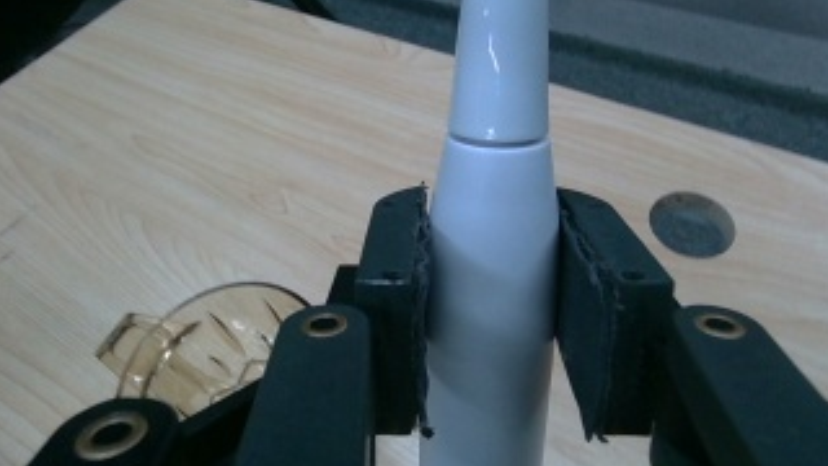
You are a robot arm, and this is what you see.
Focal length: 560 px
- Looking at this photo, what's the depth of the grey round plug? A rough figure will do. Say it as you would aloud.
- Thirteen inches
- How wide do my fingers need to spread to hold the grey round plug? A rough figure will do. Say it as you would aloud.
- Two inches
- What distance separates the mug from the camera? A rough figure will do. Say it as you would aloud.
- Nine inches
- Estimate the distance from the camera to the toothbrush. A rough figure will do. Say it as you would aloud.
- Three inches
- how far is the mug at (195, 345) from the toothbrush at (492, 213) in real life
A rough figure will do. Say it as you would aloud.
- Seven inches
